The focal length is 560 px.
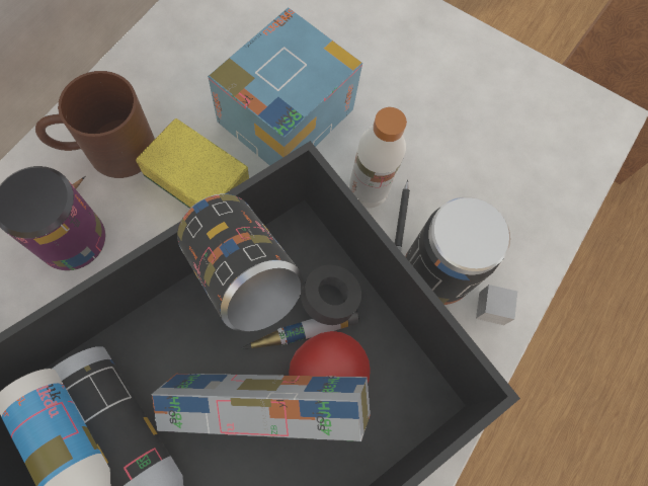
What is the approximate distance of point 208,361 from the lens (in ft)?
1.911

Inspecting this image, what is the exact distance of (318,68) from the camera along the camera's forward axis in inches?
23.95

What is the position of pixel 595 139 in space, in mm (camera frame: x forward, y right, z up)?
(710, 340, 130)

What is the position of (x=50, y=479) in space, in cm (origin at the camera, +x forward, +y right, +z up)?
(43.3, -21.3, -18.4)

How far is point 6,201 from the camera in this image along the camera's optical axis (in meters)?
0.515

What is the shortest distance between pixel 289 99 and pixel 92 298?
0.280m

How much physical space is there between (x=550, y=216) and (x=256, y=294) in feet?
1.309

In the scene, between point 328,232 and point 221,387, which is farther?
point 328,232

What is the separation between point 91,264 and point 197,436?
221mm

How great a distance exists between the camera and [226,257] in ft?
1.456

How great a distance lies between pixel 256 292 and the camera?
44.2cm

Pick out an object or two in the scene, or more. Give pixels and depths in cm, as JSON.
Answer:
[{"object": "cube", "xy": [496, 305], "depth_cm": 59.5}, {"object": "marker", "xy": [300, 332], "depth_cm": 58.1}, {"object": "bottle", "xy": [379, 157], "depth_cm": 55.2}, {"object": "can", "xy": [239, 262], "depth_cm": 43.6}]

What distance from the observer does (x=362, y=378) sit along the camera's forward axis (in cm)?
49.5

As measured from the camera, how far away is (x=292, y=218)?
643mm

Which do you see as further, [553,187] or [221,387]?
[553,187]

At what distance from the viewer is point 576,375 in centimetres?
150.6

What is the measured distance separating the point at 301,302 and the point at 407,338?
12.1cm
